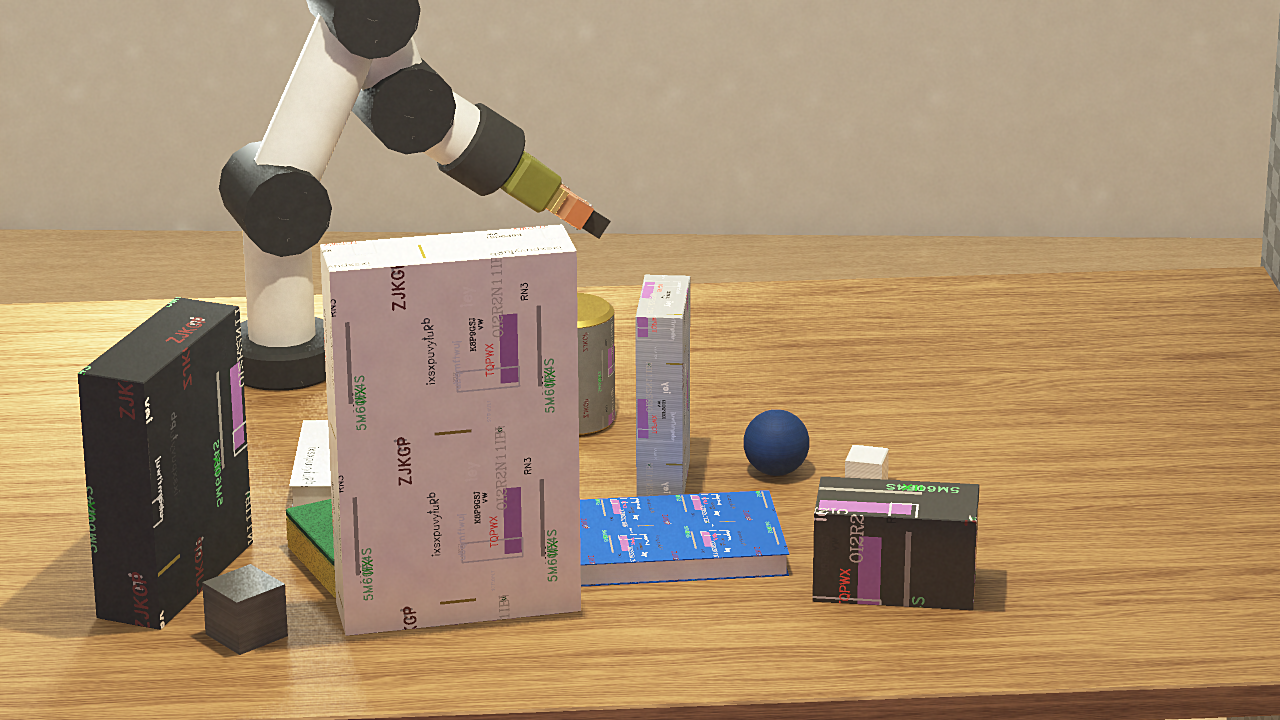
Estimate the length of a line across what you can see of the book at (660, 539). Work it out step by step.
Actual span: about 16.4 cm
Edges: (580, 543), (782, 533)
Apparent span = sqrt((782 - 580)^2 + (543 - 533)^2) = 202 px
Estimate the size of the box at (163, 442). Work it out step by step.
Actual span: about 23.9 cm
Edges: (156, 312), (174, 616)
Apparent span = sqrt((174 - 156)^2 + (616 - 312)^2) = 305 px
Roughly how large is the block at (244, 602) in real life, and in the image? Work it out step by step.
Actual span: about 6.7 cm
Edges: (242, 567), (247, 651)
Apparent span = sqrt((247 - 242)^2 + (651 - 567)^2) = 84 px
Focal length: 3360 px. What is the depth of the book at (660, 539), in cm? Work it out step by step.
Depth = focal length * actual span / apparent span = 3360 * 16.4 / 202 = 272.8 cm
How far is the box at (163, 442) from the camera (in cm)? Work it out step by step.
Depth = focal length * actual span / apparent span = 3360 * 23.9 / 305 = 263.3 cm
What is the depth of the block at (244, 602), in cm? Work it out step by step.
Depth = focal length * actual span / apparent span = 3360 * 6.7 / 84 = 268.0 cm
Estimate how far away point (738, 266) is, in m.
5.804
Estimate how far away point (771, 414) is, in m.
2.859
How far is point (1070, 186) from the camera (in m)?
5.887
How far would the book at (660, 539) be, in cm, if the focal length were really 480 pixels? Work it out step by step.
Depth = focal length * actual span / apparent span = 480 * 16.4 / 202 = 39.0 cm
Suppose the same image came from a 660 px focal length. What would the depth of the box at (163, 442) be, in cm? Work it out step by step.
Depth = focal length * actual span / apparent span = 660 * 23.9 / 305 = 51.7 cm
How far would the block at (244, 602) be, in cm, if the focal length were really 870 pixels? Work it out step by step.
Depth = focal length * actual span / apparent span = 870 * 6.7 / 84 = 69.4 cm
